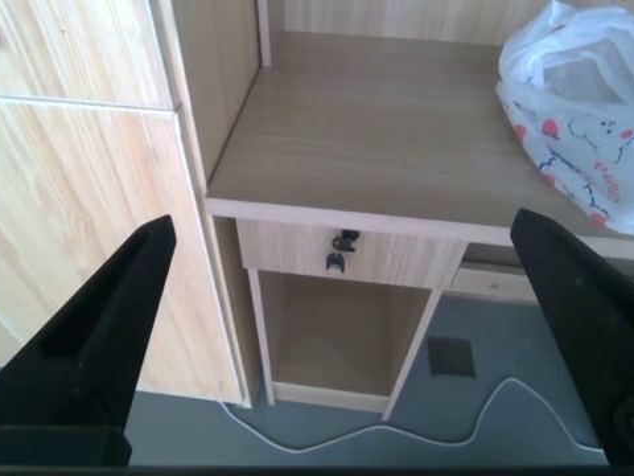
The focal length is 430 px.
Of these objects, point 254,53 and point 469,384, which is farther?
point 469,384

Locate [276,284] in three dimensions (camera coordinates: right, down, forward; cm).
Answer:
(-7.4, 8.9, 80.3)

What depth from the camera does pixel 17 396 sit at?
0.231 feet

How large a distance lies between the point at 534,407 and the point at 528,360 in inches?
4.50

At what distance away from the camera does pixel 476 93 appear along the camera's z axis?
64.9cm

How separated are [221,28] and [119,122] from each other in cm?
16.1

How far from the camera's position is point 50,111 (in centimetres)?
42.5

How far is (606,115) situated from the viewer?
452mm

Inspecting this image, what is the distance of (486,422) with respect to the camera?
38.35 inches

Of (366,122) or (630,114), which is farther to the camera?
(366,122)

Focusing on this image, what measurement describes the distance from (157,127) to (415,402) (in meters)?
0.84

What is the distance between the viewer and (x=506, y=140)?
577 millimetres

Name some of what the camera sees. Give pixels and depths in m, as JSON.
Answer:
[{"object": "shopping bag", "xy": [612, 113], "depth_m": 0.453}]

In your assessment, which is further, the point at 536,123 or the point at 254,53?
the point at 254,53

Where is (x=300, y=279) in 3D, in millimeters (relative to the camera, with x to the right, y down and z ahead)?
(-39, 105, 1063)

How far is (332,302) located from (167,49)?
29.25 inches

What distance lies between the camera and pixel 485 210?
491 mm

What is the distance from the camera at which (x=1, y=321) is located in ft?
2.52
